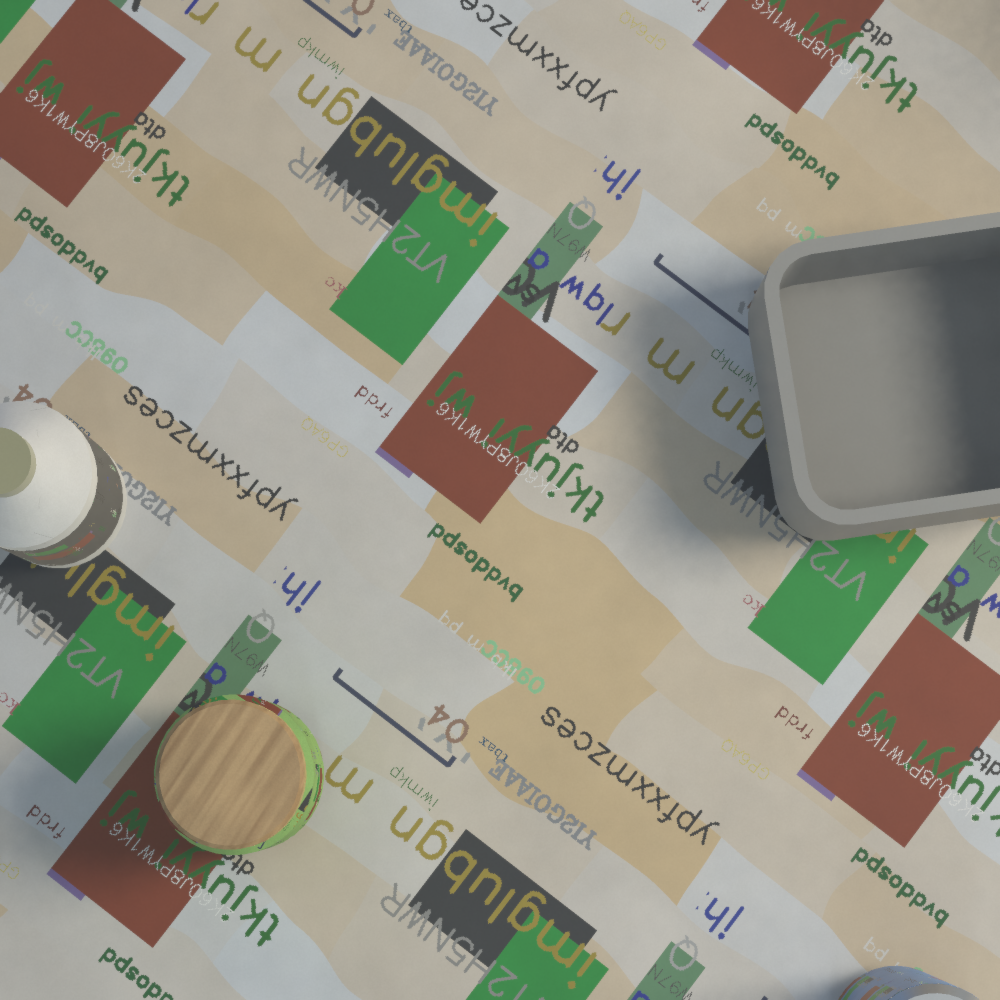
What's the depth of point <24, 522> in this frame (feet)? Round it. Number only.
=> 4
the camera and the jar @ <238, 774> less than 3 ft apart? Reply YES or NO.
=> NO
How far does point <796, 525> lie from the point of view of this shot (feet)? Round it. Number only.
=> 4
Need depth of point <922, 220> from the camera. In feet, please. Round it. Number only.
=> 4
Need depth of point <827, 569> from the camera. In feet, please. Round it. Number only.
=> 4
Let me know the depth of point <229, 173>. In feet, please. Round it. Number only.
=> 4
